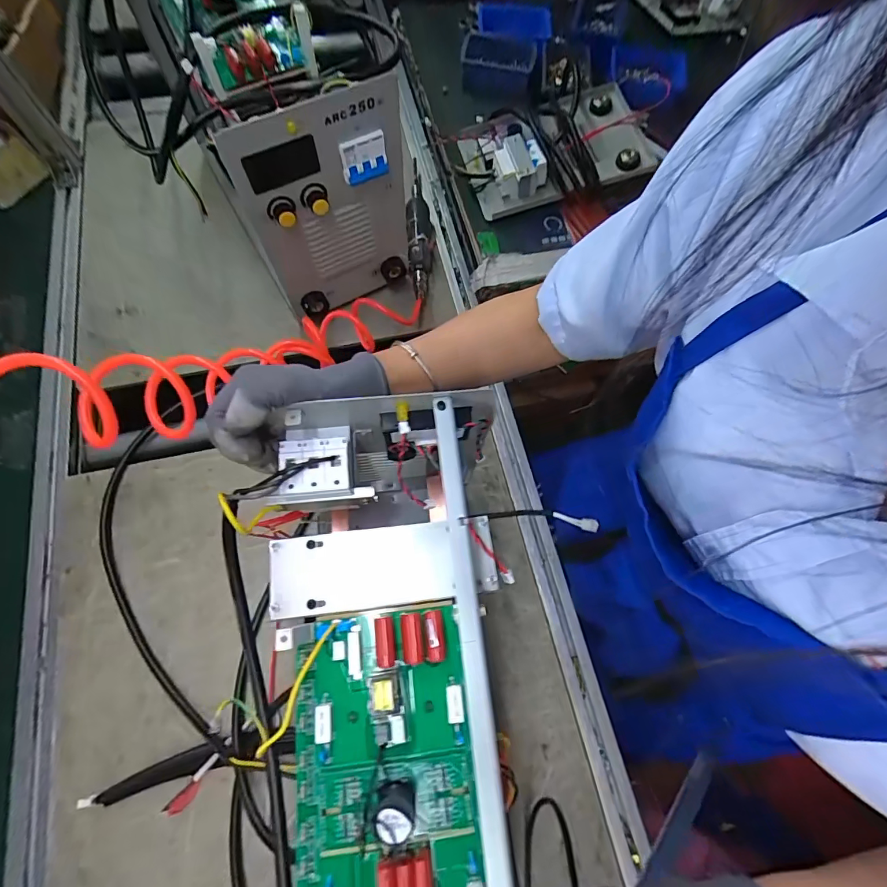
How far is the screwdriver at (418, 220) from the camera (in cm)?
77.0
